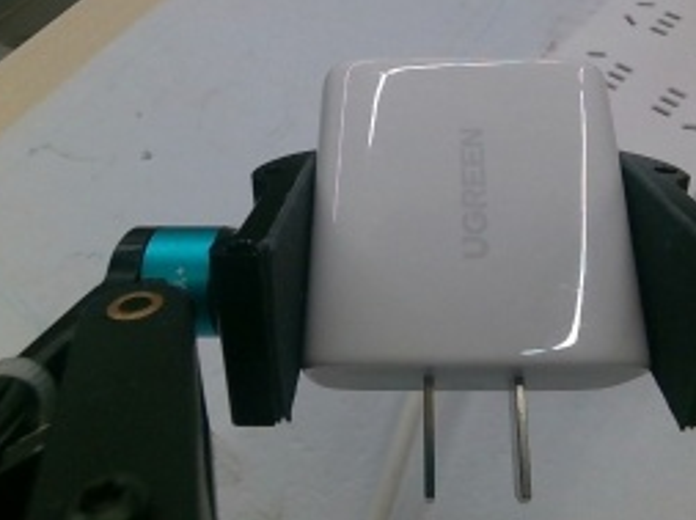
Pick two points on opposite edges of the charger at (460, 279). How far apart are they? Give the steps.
Physical span ≈ 5.0 cm
Opposite edges: (312, 279), (634, 279)
Apparent span = 634 - 312 = 322 px
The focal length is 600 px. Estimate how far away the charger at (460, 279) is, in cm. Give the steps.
Depth = focal length · physical span / apparent span = 600 · 5.0 / 322 = 9.3 cm
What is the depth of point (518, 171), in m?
0.098
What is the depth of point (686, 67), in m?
0.259
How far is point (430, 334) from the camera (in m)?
0.089
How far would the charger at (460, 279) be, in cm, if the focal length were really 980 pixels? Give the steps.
Depth = focal length · physical span / apparent span = 980 · 5.0 / 322 = 15.2 cm
